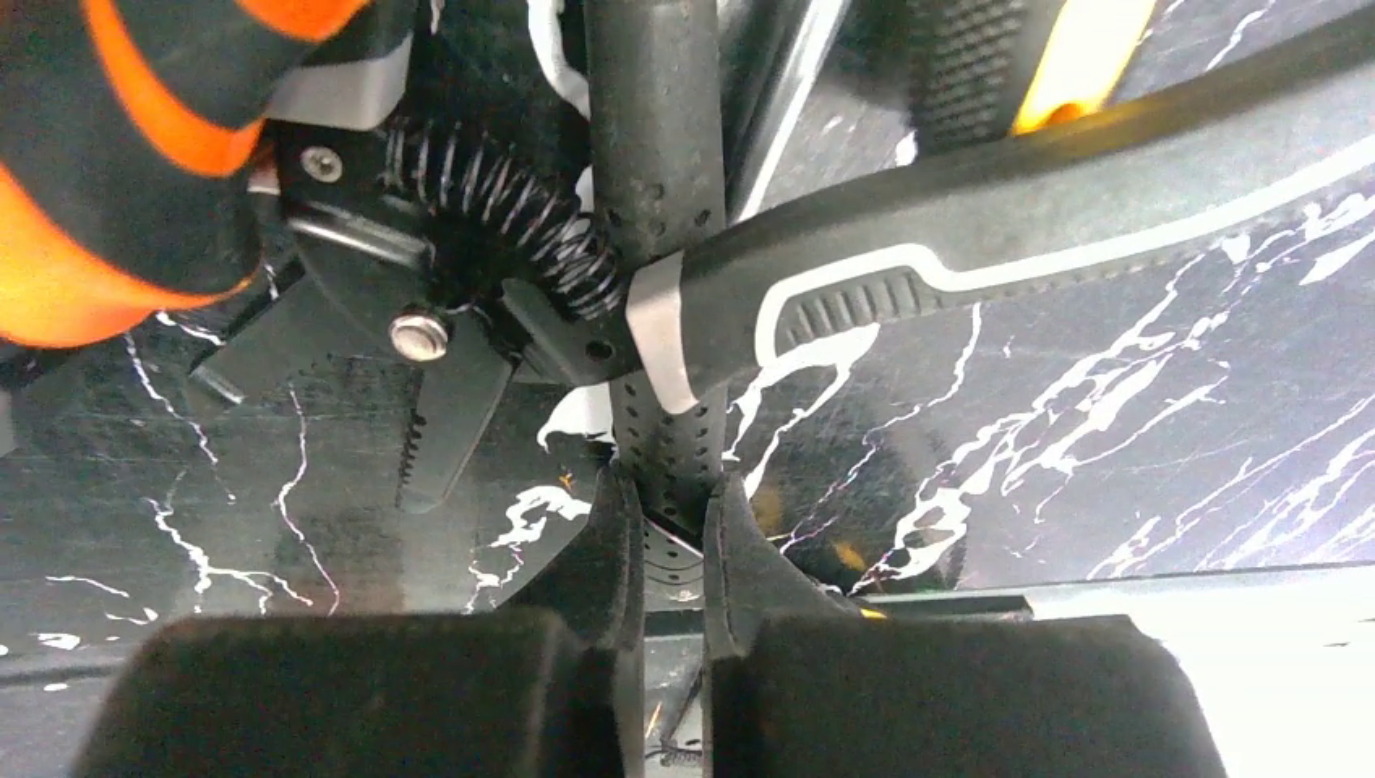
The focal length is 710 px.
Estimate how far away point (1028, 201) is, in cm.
6.6
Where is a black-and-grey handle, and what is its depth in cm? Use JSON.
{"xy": [1085, 201], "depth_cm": 6.5}
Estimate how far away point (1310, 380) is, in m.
0.189
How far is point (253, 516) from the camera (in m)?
0.137
